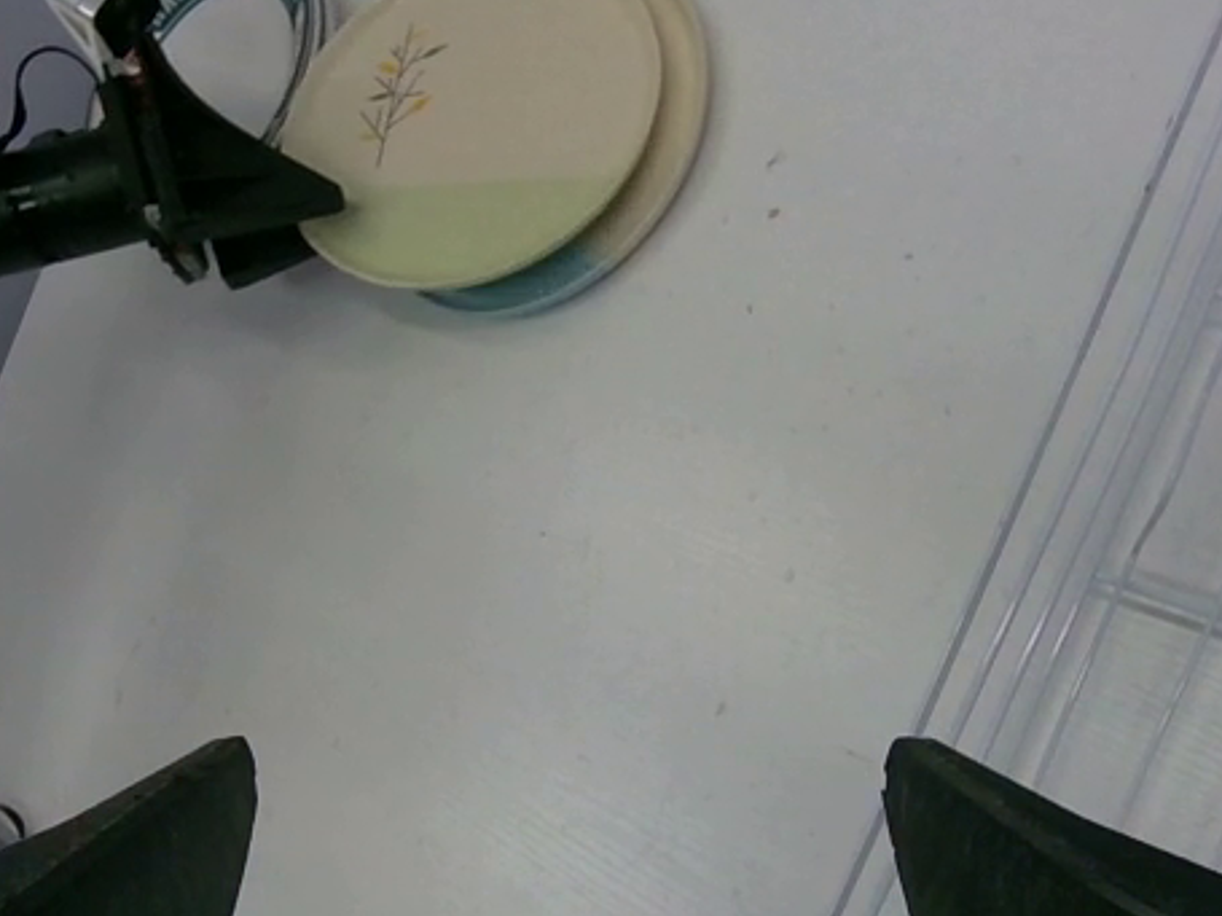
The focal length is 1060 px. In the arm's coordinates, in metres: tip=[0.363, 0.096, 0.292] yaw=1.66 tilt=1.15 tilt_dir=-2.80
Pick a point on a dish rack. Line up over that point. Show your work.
Dish rack: at (1188, 654)
Where the gripper would land: (950, 823)
Gap right in the image ≈ 0.088 m
Gap up in the image ≈ 0.057 m
Image right, in the arm's axes = (cos(yaw), sin(yaw)) = (cos(1.66), sin(1.66)) = (-0.089, 0.996)
Image up, in the arm's axes = (-sin(yaw), cos(yaw)) = (-0.996, -0.089)
Move = gap right × image right + gap up × image up = 0.088 × (-0.089, 0.996) + 0.057 × (-0.996, -0.089) = (-0.065, 0.083) m
New position = tip + move = (0.363, 0.096) + (-0.065, 0.083) = (0.298, 0.179) m
Distance to move = √((-0.065)² + 0.083²) = 0.105 m
Lined up before the move (within 0.02 m)? 0.105 ≥ 0.02, so no
